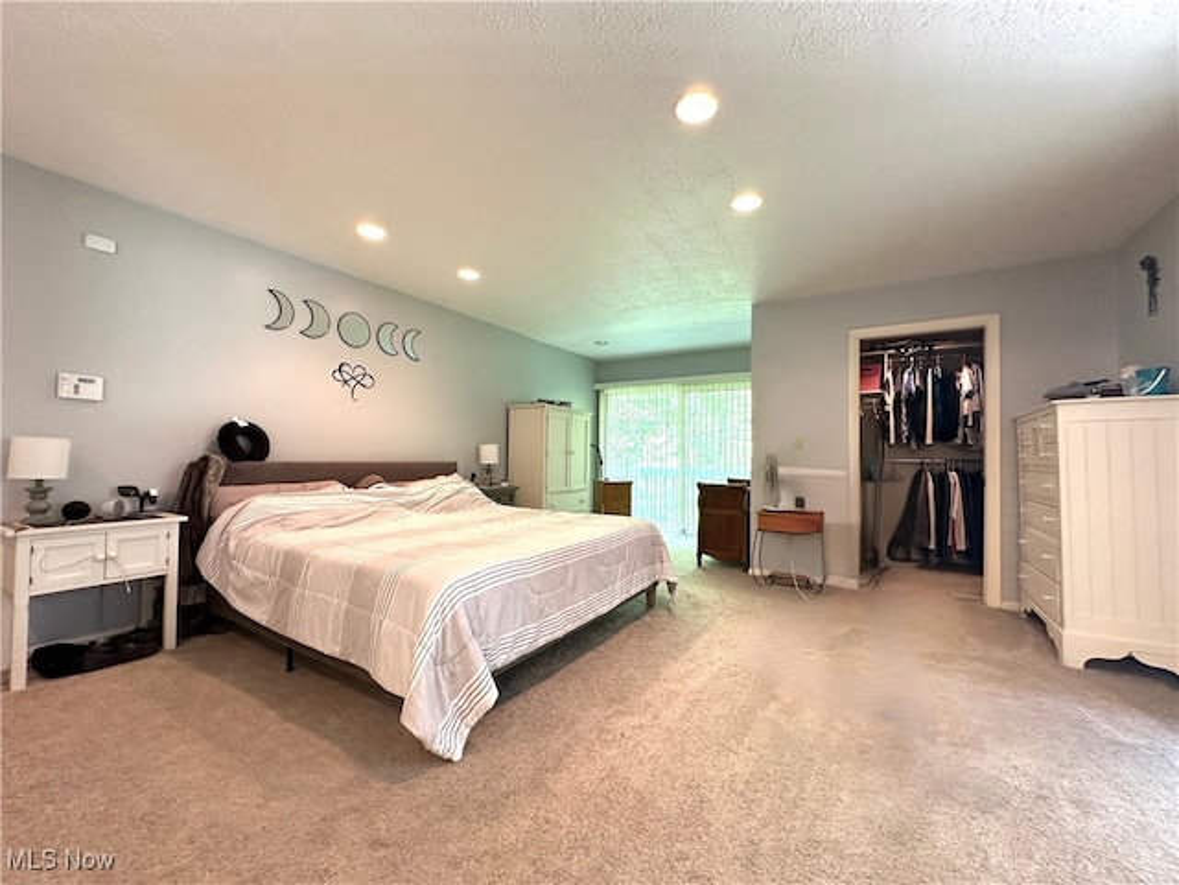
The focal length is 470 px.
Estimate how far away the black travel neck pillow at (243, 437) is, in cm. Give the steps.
Edge pixels: (215, 440), (270, 440)
Actual span ≈ 37.2 cm
Apparent span = 270 − 215 = 55 px
Depth = focal length × actual span ÷ apparent span = 470 × 37.2 ÷ 55 = 317.9 cm
